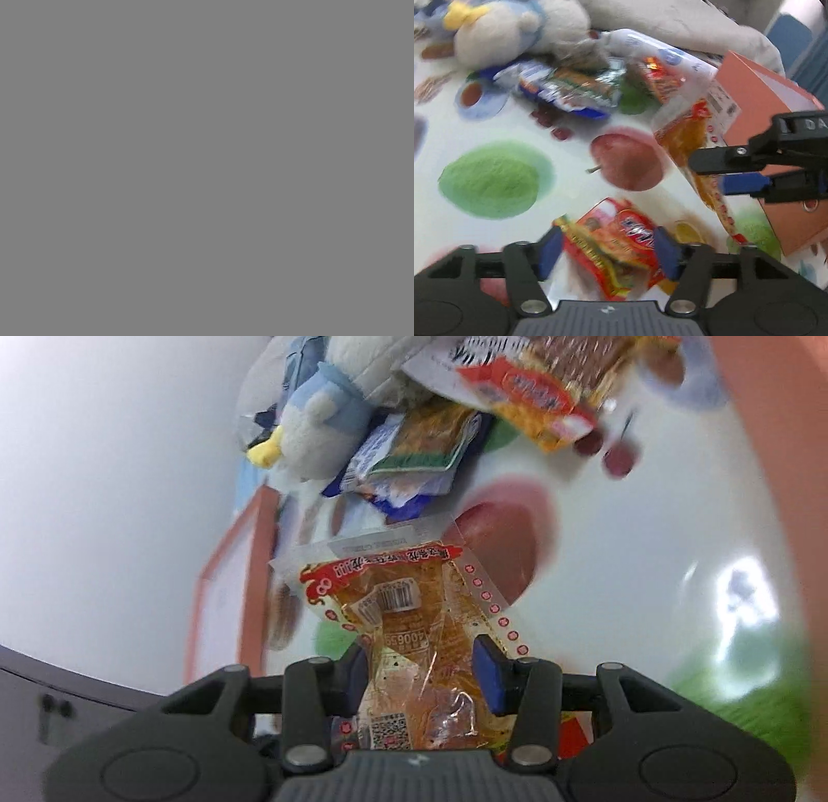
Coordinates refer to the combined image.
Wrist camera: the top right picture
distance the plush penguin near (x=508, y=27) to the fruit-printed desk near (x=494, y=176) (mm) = 189
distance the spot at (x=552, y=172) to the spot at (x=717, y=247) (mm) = 181
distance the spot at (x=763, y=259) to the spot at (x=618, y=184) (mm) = 181
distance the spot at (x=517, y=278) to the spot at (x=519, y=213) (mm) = 132
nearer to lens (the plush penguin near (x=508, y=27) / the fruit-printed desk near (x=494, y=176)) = fruit-printed desk
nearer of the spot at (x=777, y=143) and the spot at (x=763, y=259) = spot at (x=763, y=259)
